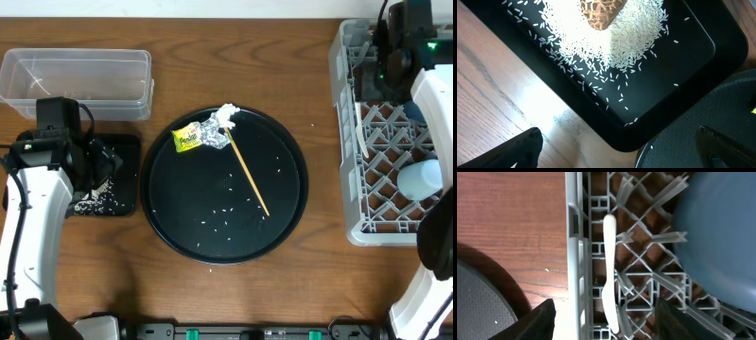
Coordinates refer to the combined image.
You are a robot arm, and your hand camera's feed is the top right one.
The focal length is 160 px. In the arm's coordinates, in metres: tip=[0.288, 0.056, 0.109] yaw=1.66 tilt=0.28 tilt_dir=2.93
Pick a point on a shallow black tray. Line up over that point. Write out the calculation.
Shallow black tray: pixel (699, 37)
Going straight down, the gripper lands at: (611, 86)
Gap right in the image: about 0.110 m
Gap up in the image: about 0.062 m
Image right, in the arm's axes = (cos(yaw), sin(yaw)) = (cos(1.66), sin(1.66)) = (-0.089, 0.996)
Image up, in the arm's axes = (-sin(yaw), cos(yaw)) = (-0.996, -0.089)
Move = gap right * image right + gap up * image up = 0.110 * (-0.089, 0.996) + 0.062 * (-0.996, -0.089) = (-0.072, 0.104) m
Target = tip + move = (0.288, 0.056) + (-0.072, 0.104) = (0.216, 0.160) m
Length of the move = sqrt((-0.072)^2 + 0.104^2) = 0.126 m
Already lined up (within 0.02 m)? 0.126 >= 0.02, so no
